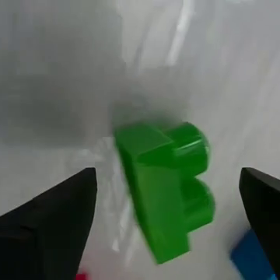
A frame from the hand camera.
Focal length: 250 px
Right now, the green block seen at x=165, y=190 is 0.7 centimeters from the gripper tips.
